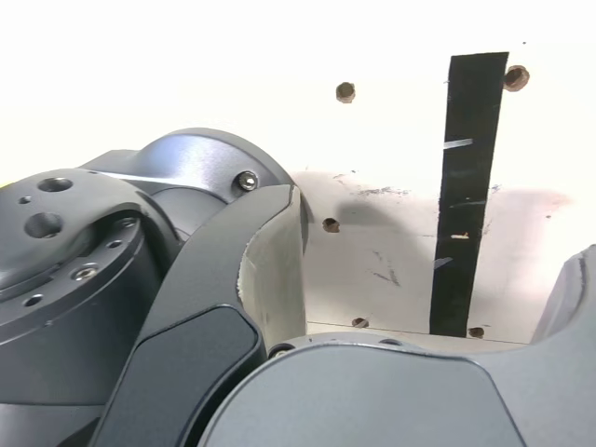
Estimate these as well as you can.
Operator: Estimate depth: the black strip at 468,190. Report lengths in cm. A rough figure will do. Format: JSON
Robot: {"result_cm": 16}
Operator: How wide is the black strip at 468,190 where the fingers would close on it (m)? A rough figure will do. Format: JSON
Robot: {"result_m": 0.02}
